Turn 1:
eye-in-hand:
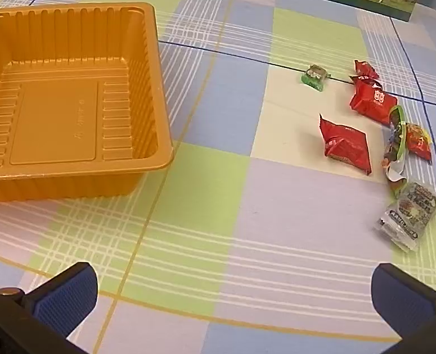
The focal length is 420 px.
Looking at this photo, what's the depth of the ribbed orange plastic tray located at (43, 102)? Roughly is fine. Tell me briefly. Approximately 0.43 meters.
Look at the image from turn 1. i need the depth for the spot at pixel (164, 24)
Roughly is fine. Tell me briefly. Roughly 0.56 meters from the viewpoint.
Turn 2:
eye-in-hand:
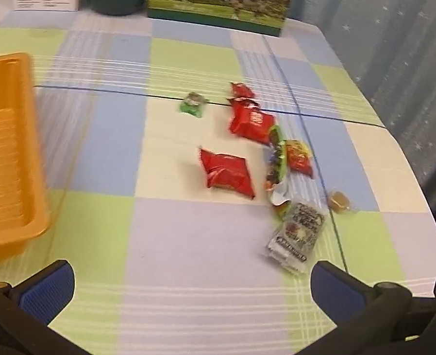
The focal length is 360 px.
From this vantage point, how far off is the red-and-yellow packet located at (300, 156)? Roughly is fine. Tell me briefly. Depth: 0.44 meters.
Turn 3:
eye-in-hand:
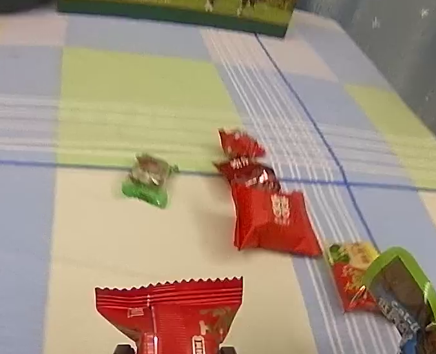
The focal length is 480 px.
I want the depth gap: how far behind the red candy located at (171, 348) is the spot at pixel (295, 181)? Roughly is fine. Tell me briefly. By about 0.23 meters.
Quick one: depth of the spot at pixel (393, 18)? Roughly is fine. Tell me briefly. It's roughly 0.81 meters from the lens.
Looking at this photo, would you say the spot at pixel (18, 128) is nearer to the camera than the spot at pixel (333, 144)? yes
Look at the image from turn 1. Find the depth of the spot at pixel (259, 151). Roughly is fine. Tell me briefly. About 0.42 meters.
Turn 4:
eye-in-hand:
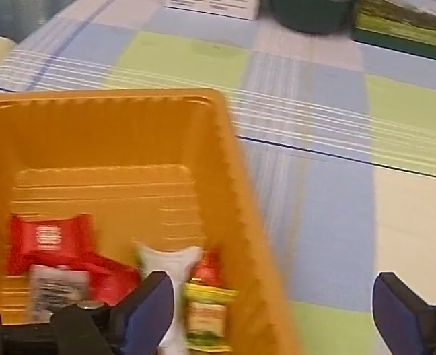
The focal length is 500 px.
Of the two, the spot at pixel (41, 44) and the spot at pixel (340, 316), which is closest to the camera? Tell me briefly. I'd say the spot at pixel (340, 316).
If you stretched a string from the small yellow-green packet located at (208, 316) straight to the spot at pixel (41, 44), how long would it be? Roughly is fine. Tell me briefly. The distance is about 0.43 meters.
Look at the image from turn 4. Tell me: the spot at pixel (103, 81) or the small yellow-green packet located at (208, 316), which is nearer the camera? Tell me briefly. The small yellow-green packet located at (208, 316) is in front.
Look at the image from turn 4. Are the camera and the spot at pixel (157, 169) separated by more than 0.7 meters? no
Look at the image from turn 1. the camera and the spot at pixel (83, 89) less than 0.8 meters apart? yes
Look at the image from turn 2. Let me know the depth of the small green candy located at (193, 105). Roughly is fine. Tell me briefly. It's about 0.47 meters away.
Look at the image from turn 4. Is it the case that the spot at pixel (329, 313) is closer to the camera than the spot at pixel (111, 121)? yes
